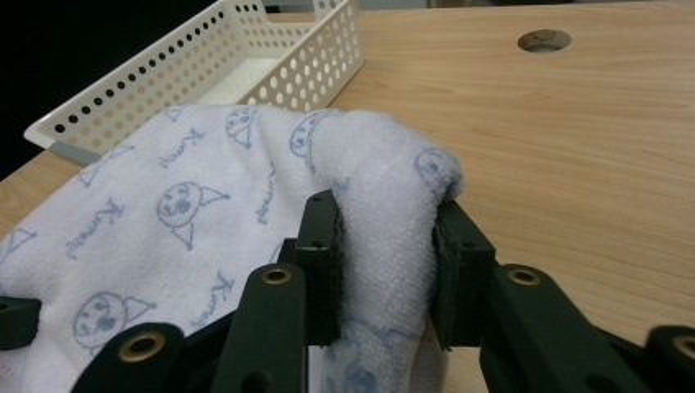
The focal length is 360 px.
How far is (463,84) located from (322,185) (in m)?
0.290

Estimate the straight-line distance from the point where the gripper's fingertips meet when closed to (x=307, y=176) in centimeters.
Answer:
2.6

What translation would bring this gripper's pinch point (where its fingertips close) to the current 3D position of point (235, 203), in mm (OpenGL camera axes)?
(-52, 4, -24)

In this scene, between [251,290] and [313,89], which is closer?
[251,290]

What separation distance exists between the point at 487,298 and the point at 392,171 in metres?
0.036

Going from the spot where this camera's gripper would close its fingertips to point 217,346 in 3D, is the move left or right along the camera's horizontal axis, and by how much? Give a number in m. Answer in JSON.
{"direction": "left", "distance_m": 0.033}

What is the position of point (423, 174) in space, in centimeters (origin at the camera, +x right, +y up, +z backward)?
(1.9, 0.5, -8.9)

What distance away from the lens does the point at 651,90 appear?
0.931 feet

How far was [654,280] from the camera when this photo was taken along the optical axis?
0.190 metres

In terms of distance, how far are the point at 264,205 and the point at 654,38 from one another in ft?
1.311

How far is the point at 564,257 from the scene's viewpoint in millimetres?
210

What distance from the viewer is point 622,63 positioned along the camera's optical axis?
315mm

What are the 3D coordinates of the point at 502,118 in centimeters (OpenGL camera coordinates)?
(13.3, 6.6, -30.3)

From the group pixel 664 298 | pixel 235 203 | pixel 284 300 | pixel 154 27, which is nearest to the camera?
pixel 284 300

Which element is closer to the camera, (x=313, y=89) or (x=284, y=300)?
(x=284, y=300)

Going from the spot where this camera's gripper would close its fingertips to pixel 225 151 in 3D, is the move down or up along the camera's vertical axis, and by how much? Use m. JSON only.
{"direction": "up", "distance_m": 0.025}

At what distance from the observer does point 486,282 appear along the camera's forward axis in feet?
0.246

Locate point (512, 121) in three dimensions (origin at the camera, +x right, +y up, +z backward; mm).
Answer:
(138, 62, -297)

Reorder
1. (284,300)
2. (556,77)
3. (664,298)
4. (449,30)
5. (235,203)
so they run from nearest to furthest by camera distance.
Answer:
(284,300)
(235,203)
(664,298)
(556,77)
(449,30)

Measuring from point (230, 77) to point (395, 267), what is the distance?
1.537 feet

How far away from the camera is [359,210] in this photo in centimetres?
8.9

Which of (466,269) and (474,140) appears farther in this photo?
(474,140)

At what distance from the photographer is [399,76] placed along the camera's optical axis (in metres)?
0.388

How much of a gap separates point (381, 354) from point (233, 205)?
8.3 cm

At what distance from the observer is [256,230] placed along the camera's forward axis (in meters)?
0.127

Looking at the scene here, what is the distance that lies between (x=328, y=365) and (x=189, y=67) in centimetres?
45.1

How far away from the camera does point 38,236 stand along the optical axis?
13.6 cm
